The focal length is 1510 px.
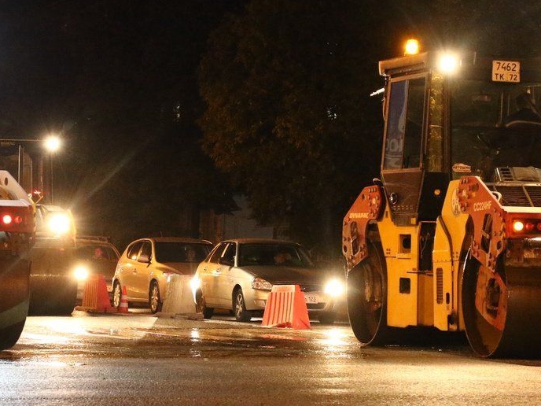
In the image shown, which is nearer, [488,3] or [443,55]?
[443,55]

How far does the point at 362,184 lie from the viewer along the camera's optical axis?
38.3m

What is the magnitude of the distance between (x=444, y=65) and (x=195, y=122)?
1315 inches

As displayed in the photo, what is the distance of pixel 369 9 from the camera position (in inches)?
1477

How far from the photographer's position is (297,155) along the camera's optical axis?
126 feet

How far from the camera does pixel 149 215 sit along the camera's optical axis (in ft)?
173

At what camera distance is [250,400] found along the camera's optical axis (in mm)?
10837

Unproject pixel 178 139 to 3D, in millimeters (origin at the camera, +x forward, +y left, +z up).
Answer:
(51674, 3174, 2175)

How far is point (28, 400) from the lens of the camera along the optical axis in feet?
35.1

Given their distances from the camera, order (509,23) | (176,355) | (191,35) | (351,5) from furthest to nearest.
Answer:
(191,35) → (351,5) → (509,23) → (176,355)

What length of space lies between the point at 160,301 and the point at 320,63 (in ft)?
35.3

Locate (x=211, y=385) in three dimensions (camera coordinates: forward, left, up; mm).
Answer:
(11941, 471, -1444)

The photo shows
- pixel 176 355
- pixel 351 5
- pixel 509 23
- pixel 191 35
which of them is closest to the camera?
pixel 176 355

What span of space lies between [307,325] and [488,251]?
9.11 m

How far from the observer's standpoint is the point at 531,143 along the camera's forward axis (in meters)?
17.0

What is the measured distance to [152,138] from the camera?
5150 cm

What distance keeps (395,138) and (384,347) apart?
244cm

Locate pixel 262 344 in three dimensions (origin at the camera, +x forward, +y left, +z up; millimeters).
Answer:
(17940, 99, -1682)

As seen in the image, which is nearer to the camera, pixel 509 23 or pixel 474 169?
pixel 474 169

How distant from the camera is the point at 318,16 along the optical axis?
3780 centimetres

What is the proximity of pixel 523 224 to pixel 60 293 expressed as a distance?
1208 centimetres

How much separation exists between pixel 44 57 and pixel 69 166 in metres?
4.74

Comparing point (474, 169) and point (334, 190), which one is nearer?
point (474, 169)
